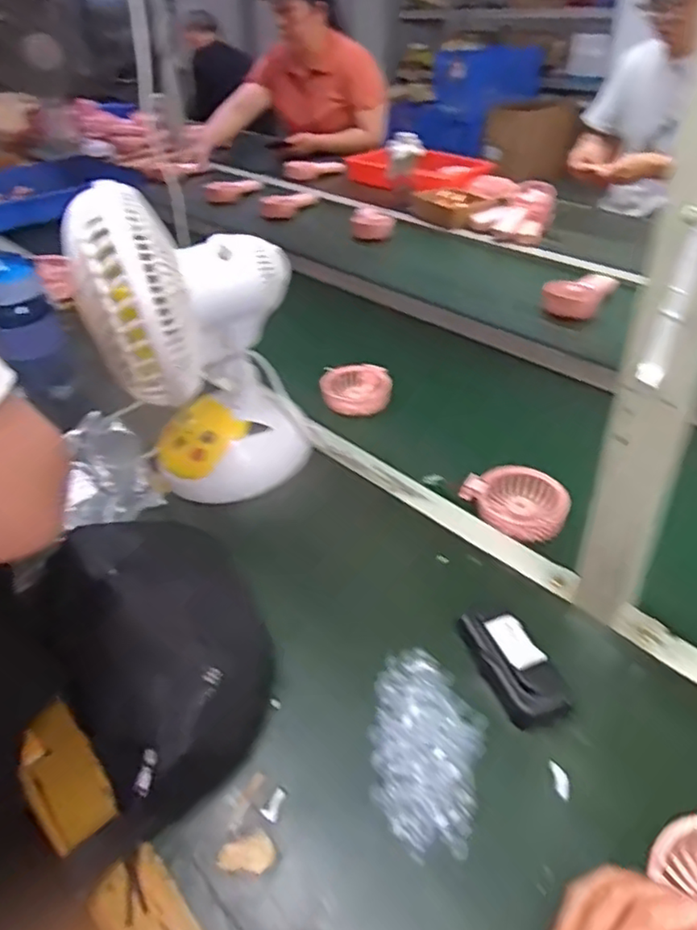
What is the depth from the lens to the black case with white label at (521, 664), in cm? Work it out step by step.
Edge pixels: (475, 614), (548, 725)
Physical size across the line of sight: about 10.5 cm
Size in the image = sqrt((548 - 475)^2 + (725 - 614)^2) = 133 px
Focal length: about 640 px
Distance = focal length * physical size / size in the image = 640 * 10.5 / 133 = 50.5 cm
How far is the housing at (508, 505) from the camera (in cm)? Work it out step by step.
Edge pixels: (468, 476), (560, 531)
Physical size across the line of sight: about 11.7 cm
Size in the image = sqrt((560 - 468)^2 + (531 - 476)^2) = 107 px
Distance = focal length * physical size / size in the image = 640 * 11.7 / 107 = 70.0 cm
